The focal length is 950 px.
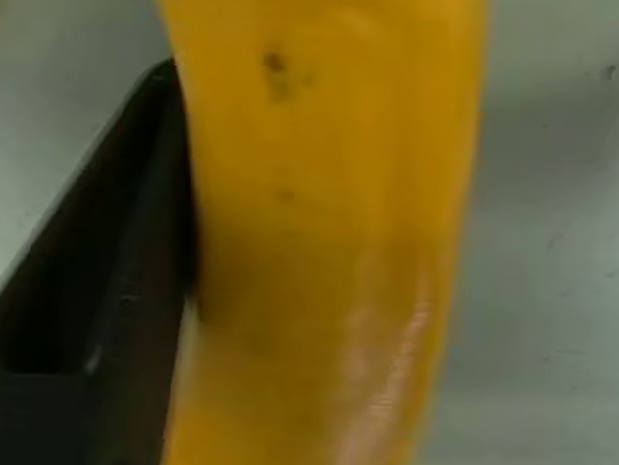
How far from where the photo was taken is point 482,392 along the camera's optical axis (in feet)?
0.507

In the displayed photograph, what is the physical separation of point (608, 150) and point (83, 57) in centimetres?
7.2

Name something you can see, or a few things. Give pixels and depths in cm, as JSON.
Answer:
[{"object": "banana", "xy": [315, 35], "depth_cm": 8.0}]

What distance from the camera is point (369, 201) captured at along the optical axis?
8.9 cm

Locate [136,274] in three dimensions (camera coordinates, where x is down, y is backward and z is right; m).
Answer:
(0.004, -0.089, -0.016)

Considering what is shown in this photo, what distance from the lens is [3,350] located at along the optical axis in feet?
0.277

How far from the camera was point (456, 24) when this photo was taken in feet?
0.270

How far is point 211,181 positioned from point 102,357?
0.070 feet

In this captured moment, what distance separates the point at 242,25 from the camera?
81 mm

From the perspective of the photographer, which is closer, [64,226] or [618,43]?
[64,226]

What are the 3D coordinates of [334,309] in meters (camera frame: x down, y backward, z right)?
(0.007, -0.097, 0.003)

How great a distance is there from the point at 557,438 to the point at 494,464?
0.012 m

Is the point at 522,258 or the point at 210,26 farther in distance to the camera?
the point at 522,258

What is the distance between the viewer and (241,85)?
3.33 inches

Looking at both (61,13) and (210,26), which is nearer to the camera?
(210,26)

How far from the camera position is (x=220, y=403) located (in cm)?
10.9

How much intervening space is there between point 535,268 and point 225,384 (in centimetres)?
5.4

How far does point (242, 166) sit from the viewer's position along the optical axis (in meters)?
0.090
